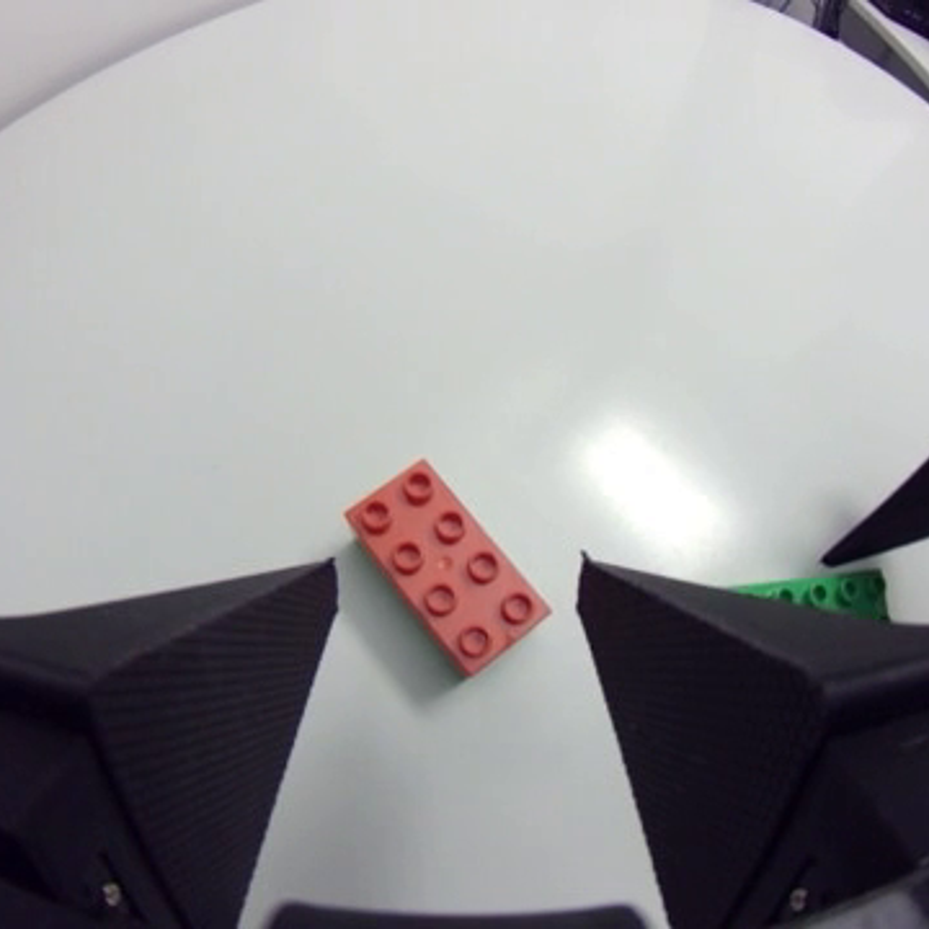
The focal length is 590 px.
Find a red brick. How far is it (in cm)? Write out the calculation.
Pixel: (447, 566)
Edges: (381, 485), (510, 646)
Span in pixels = sqrt((510 - 381)**2 + (646 - 485)**2) = 206 px
True span ~ 6.3 cm
Depth = focal length * true span / span in pixels = 590 * 6.3 / 206 = 18.0 cm
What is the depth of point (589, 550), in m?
0.20
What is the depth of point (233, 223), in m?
0.27
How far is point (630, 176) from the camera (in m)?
0.30
